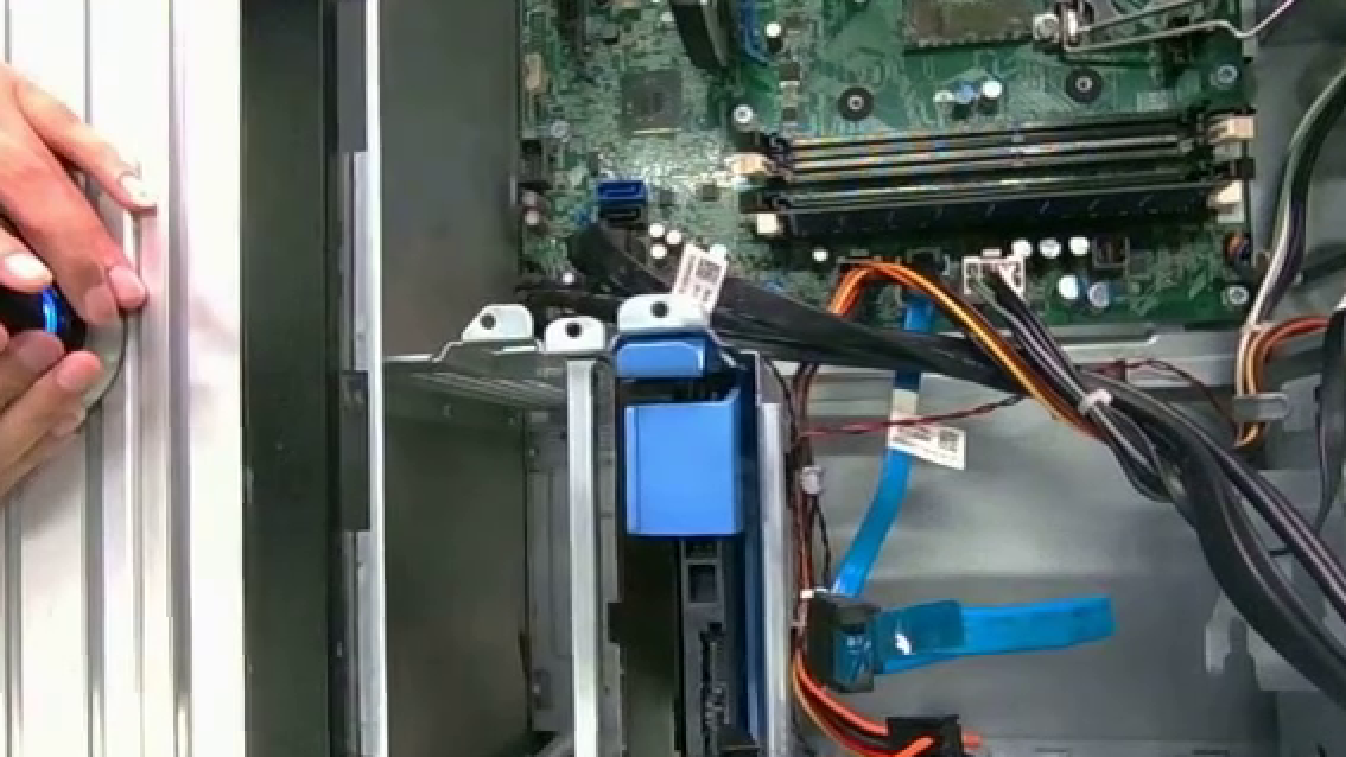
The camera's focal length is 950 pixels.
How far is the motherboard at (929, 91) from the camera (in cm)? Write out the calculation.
True size ≈ 24.4 cm
Edges: (523, 91), (1247, 91)
Apparent size = 1247 − 523 = 724 px
Depth = focal length × true size ÷ apparent size = 950 × 24.4 ÷ 724 = 32.0 cm
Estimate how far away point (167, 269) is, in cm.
38.8
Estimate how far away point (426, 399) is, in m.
0.258
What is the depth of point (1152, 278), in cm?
30.6
